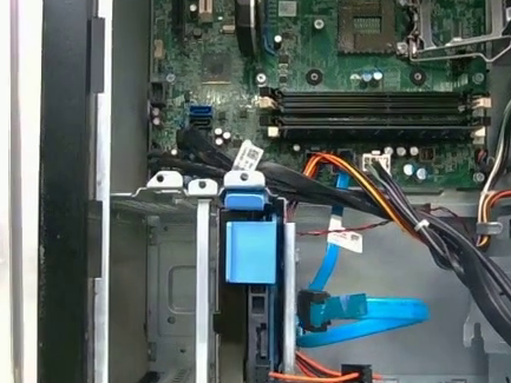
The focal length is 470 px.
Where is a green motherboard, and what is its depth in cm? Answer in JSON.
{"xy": [333, 18], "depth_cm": 34.3}
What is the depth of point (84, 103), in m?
0.19
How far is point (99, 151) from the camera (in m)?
0.19
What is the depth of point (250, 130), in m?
0.34
